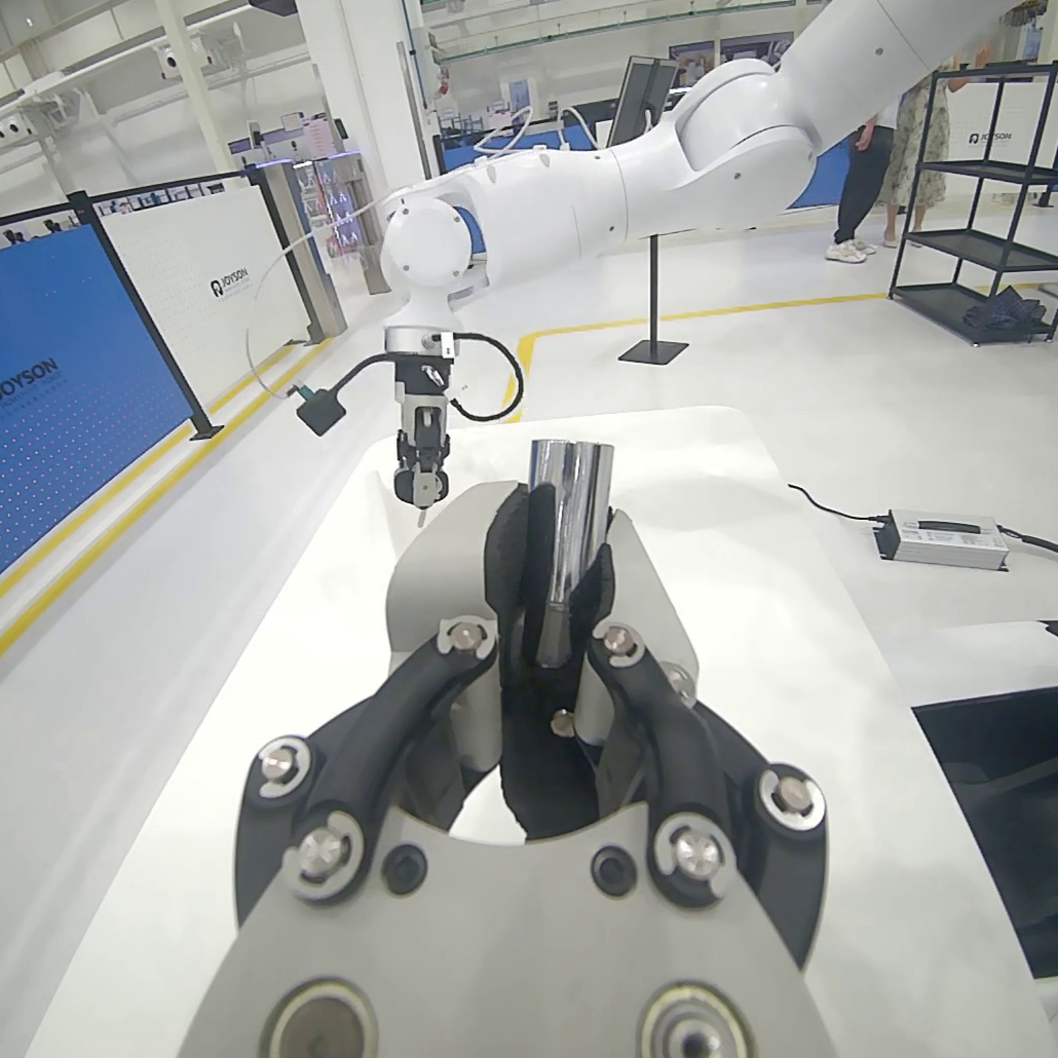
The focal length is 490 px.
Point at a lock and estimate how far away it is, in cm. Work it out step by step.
Location: (566, 528)
Opposite edges: (563, 664), (572, 441)
Apparent size = √((572 − 563)² + (664 − 441)²) = 223 px
Real size ≈ 4.8 cm
Distance from the camera = focal length × real size ÷ apparent size = 490 × 4.8 ÷ 223 = 10.5 cm
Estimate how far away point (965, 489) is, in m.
1.43
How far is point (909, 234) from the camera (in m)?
2.50
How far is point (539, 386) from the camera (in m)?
2.52
